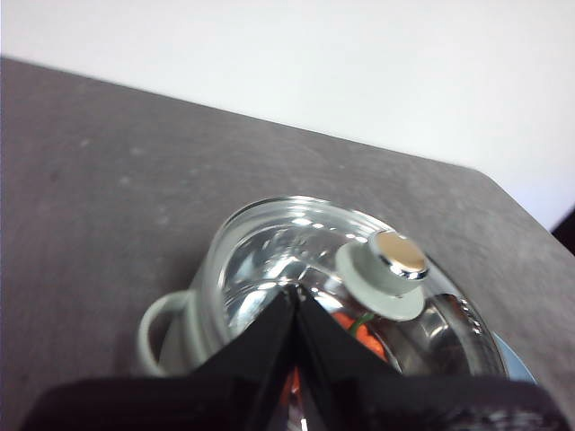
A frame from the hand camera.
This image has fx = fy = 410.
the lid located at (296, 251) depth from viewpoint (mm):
382
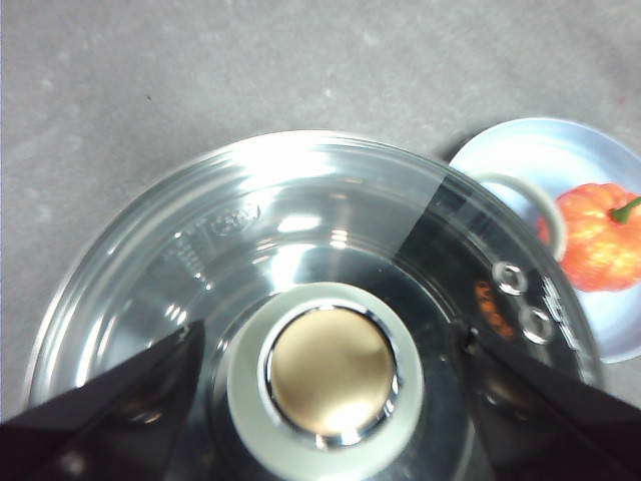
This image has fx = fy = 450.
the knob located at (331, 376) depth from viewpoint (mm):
139
